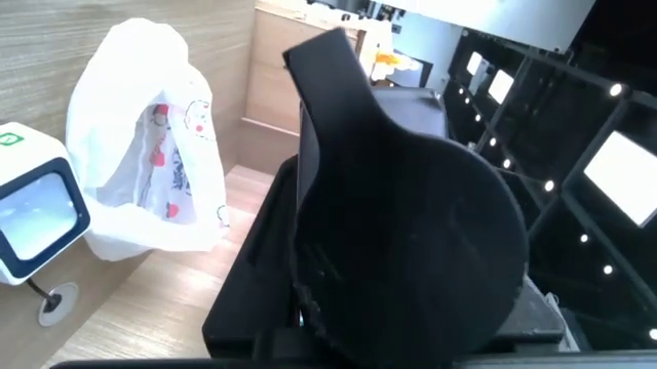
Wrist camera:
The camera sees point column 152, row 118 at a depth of 0.487 metres.
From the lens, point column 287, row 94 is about 0.855 metres away.
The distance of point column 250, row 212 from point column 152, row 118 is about 0.338 metres.
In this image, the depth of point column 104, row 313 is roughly 0.494 metres.
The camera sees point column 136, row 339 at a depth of 0.466 metres.
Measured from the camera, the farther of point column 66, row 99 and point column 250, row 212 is point column 250, row 212.
